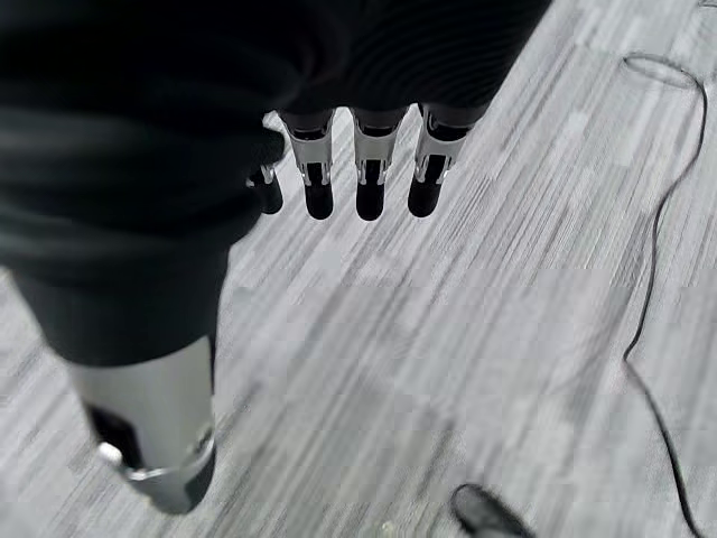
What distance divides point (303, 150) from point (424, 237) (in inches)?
24.56

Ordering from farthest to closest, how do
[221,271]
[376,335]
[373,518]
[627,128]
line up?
[627,128] > [376,335] > [373,518] > [221,271]

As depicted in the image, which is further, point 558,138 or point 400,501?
point 558,138

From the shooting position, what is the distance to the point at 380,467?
578 mm

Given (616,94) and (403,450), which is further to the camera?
(616,94)

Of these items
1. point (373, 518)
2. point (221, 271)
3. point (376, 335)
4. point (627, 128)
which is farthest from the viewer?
point (627, 128)

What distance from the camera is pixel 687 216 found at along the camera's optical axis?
67.8cm

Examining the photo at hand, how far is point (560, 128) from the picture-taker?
798mm

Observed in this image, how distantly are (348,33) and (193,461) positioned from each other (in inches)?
3.74

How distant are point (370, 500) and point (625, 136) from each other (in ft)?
2.96

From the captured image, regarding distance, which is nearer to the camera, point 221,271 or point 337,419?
point 221,271

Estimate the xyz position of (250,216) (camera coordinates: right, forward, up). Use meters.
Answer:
(-0.018, 0.071, 0.014)

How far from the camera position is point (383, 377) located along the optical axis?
2.076ft

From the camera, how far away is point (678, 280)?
0.64 meters

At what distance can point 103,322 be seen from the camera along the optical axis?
56 mm

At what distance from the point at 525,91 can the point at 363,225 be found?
20.96 inches

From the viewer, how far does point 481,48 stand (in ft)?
0.25

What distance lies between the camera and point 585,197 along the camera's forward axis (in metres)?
0.72

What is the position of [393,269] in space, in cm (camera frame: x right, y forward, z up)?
(10.8, 71.4, 3.4)

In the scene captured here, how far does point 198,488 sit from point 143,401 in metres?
0.04

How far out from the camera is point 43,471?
657 millimetres

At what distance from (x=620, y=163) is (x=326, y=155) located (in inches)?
33.96

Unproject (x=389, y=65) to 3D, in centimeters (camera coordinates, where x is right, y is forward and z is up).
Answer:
(1.0, 7.6, 4.7)
